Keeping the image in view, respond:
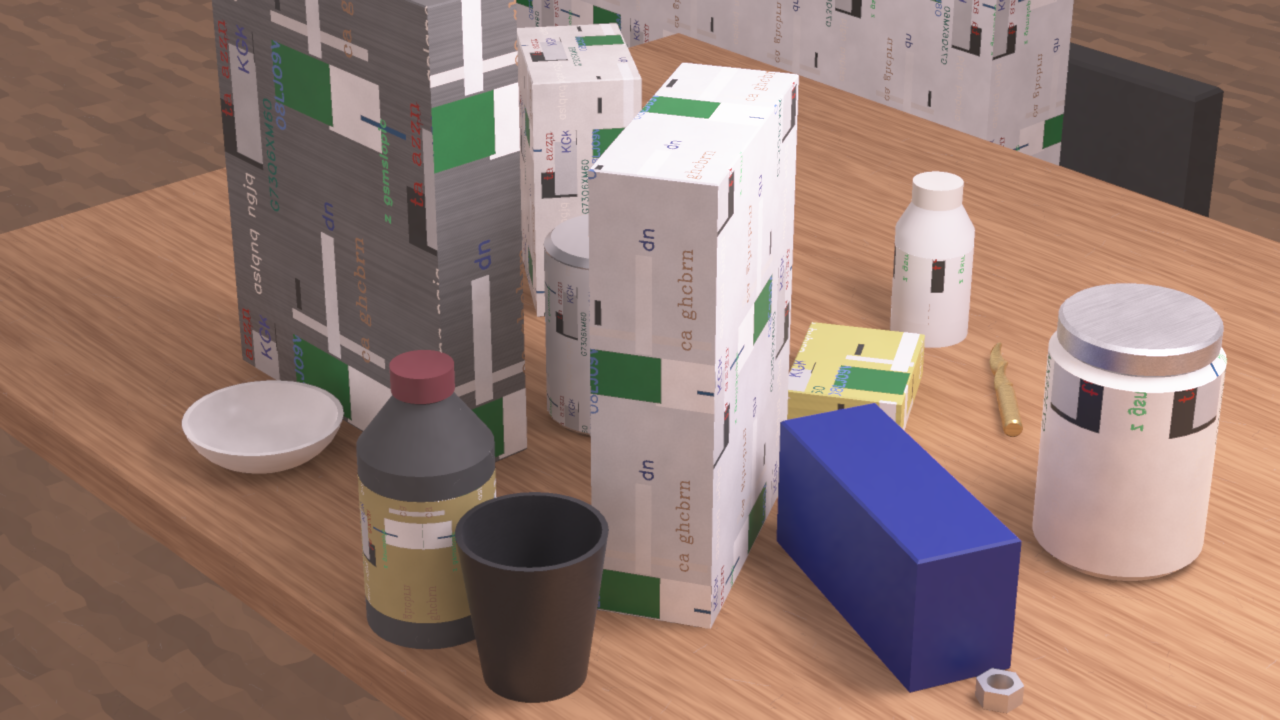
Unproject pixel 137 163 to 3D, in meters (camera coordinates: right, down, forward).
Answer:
(-0.746, -0.292, 3.422)

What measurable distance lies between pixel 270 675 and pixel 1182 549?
126.9 centimetres

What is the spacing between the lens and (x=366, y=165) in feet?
3.97

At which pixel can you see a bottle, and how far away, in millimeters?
[420, 503], 1068 millimeters

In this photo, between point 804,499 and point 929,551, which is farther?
point 804,499

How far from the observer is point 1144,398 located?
1.11 m

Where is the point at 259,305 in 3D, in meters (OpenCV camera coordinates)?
(-0.222, -0.032, 1.343)

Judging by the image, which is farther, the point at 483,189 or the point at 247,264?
the point at 247,264

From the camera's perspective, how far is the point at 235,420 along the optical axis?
4.241ft

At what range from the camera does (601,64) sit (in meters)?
1.39

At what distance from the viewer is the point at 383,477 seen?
106.8 cm

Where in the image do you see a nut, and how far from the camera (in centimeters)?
[999, 690], 105.7 centimeters

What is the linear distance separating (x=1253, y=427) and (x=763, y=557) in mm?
317

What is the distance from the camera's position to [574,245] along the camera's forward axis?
1.26 meters

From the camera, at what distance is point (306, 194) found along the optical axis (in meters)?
1.27

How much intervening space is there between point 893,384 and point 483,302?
9.46 inches

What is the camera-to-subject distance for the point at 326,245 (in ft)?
4.15

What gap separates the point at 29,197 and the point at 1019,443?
2.31 meters

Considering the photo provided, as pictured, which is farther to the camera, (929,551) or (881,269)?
(881,269)
